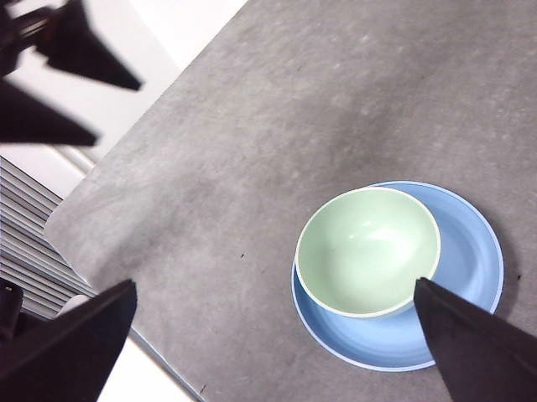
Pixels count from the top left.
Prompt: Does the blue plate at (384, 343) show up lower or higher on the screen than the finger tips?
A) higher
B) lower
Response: B) lower

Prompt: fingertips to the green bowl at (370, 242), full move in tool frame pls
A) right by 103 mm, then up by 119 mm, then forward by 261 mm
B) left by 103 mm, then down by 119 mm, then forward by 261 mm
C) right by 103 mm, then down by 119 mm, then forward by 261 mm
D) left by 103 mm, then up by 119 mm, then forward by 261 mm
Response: C) right by 103 mm, then down by 119 mm, then forward by 261 mm

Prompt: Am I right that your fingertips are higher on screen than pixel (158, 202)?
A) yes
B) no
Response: B) no

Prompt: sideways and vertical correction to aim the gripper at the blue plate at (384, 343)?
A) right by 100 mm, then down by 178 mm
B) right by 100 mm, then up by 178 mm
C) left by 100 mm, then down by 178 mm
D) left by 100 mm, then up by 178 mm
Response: A) right by 100 mm, then down by 178 mm

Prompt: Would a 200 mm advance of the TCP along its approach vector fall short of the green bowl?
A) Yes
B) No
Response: A) Yes

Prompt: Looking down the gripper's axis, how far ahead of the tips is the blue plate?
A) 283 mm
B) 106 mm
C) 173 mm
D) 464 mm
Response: C) 173 mm

